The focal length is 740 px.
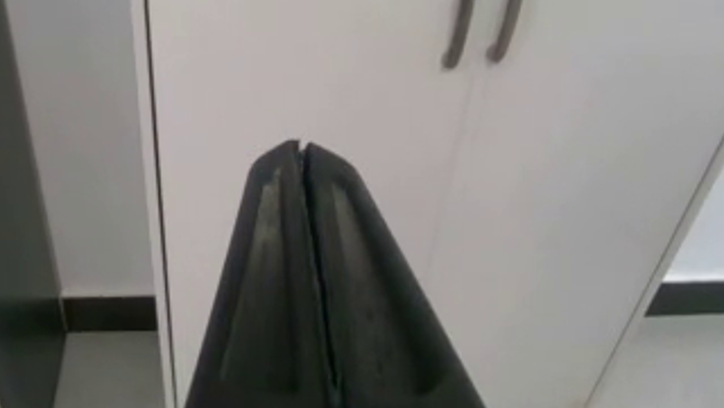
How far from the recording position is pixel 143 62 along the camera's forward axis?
1.772ft

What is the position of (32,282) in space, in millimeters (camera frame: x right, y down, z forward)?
(-414, 99, 894)

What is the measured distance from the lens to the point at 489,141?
0.65 m

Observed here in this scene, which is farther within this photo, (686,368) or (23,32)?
(686,368)

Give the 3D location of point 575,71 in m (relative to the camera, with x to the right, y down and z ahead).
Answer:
(0.162, -0.103, 0.620)

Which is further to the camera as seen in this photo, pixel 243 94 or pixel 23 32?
pixel 23 32

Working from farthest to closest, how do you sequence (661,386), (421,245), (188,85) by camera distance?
(661,386) → (421,245) → (188,85)

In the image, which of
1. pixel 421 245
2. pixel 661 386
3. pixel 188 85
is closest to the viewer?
pixel 188 85

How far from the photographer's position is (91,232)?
100.1cm

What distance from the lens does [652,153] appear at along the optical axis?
2.252 feet

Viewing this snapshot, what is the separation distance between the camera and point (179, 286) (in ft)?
2.31

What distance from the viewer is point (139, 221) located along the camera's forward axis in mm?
999

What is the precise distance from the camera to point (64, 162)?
3.019ft

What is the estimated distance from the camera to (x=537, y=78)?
0.62 meters

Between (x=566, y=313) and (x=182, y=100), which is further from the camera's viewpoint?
(x=566, y=313)

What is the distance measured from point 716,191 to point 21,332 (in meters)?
0.98

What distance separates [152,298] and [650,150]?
0.71m

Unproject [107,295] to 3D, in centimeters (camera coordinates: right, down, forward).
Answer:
(-38.1, 13.7, 108.1)

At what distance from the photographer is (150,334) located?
43.40 inches

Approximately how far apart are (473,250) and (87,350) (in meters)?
0.63

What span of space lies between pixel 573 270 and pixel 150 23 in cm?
47.3

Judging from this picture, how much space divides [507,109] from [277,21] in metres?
0.20

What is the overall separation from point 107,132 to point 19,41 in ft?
0.51
